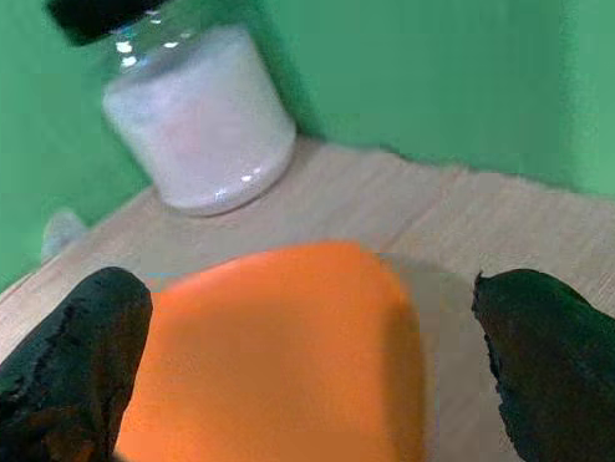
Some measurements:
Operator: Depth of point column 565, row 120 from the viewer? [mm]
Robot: 214
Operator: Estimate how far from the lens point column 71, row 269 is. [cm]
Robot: 36.3
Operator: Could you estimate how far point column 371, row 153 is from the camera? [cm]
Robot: 32.6
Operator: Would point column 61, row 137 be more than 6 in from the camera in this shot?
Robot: Yep
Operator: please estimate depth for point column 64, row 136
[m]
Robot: 0.364
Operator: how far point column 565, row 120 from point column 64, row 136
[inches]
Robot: 12.8
